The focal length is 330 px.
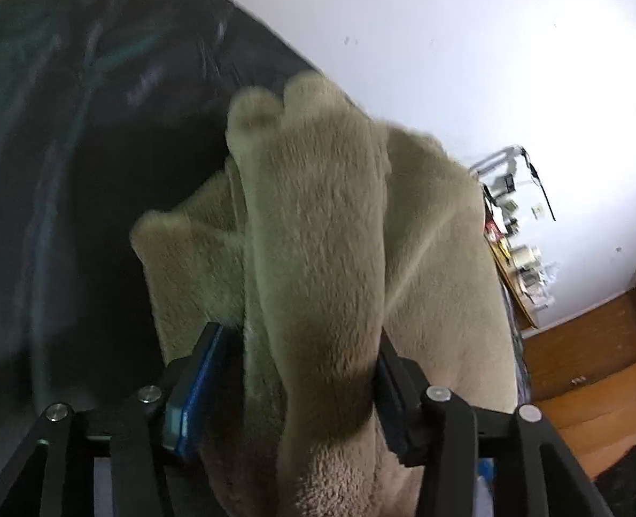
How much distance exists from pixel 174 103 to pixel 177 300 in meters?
0.173

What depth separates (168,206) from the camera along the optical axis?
18.6 centimetres

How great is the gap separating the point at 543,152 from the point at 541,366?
309.7 centimetres

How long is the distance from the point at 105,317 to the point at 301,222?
110 mm

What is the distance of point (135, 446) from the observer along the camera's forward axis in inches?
2.12

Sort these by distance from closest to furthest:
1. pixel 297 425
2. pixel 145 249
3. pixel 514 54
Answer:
pixel 297 425, pixel 145 249, pixel 514 54

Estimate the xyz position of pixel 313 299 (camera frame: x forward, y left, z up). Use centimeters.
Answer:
(10.0, 0.1, -1.2)

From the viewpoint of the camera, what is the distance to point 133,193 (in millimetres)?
170

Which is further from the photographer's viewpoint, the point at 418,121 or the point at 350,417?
the point at 418,121

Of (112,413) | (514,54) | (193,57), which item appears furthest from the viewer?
(514,54)

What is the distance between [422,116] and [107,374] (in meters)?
1.785

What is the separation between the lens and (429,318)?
15.5cm

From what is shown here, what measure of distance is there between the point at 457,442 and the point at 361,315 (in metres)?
0.050

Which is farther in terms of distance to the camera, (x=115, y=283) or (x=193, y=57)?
(x=193, y=57)

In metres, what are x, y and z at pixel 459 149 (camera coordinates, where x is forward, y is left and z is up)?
(1.712, -0.834, 0.621)

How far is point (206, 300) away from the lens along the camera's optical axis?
131 mm

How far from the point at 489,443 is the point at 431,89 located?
1.723 meters

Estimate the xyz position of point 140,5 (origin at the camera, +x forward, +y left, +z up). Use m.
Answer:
(0.225, 0.180, 0.261)

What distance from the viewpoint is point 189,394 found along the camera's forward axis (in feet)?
0.249

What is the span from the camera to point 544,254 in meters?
2.410

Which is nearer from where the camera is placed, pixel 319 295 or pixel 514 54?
pixel 319 295

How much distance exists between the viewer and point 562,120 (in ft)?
4.634

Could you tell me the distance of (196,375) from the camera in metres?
0.084
